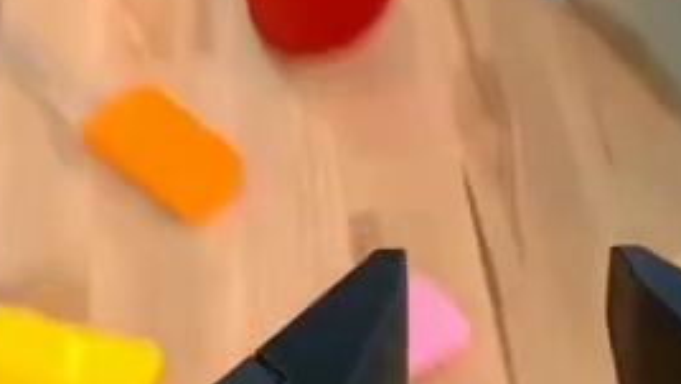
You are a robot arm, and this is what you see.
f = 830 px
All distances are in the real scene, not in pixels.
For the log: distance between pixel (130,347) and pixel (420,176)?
4.4 inches
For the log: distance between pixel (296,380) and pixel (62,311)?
9.1 inches
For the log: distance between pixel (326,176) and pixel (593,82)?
4.4 inches
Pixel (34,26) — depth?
13.8 inches
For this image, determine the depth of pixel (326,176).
12.0 inches
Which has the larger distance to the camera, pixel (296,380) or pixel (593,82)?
pixel (593,82)
